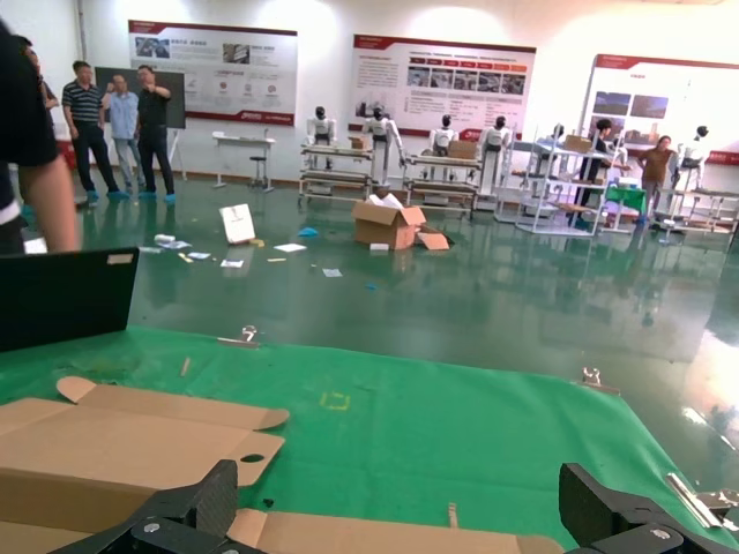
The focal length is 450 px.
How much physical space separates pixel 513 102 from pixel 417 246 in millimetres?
1978

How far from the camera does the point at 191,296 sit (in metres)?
2.803

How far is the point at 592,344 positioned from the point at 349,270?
177.4 centimetres

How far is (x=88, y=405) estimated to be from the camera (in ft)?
1.865

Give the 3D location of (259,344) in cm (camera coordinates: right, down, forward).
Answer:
(-19.3, 11.1, 77.4)

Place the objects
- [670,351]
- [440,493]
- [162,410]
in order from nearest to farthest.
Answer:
[440,493], [162,410], [670,351]

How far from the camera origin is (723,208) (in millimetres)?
4829

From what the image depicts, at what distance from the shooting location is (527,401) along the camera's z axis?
2.227 ft

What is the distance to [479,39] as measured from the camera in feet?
15.226

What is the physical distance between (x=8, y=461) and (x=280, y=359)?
37.3 centimetres

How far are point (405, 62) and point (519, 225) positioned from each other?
2204 mm

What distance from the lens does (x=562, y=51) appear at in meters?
4.516

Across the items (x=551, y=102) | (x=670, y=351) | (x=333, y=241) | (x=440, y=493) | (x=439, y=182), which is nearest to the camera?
(x=440, y=493)

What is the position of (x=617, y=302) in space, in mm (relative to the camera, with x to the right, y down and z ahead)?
(1732, 163, 3177)

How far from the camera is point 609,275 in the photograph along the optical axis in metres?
3.775

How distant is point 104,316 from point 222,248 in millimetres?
3127

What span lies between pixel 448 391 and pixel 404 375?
0.074m

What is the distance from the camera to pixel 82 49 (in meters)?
4.805

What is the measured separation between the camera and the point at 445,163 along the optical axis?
5167 millimetres

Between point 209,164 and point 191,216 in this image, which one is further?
point 209,164

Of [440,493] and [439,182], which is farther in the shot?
[439,182]

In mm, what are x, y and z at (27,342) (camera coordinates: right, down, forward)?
(-533, 96, 691)

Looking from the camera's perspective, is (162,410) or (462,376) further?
(462,376)
